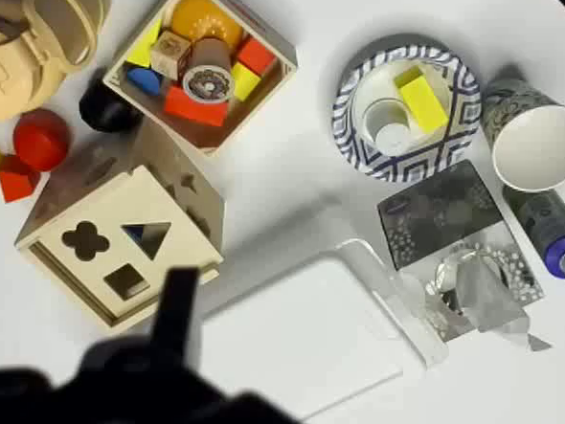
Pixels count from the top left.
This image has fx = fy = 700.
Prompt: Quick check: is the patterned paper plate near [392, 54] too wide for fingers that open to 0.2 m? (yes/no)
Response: no

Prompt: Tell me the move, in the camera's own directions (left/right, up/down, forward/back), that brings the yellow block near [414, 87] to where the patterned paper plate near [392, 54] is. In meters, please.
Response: 0.025 m left; 0.031 m up; 0.013 m back

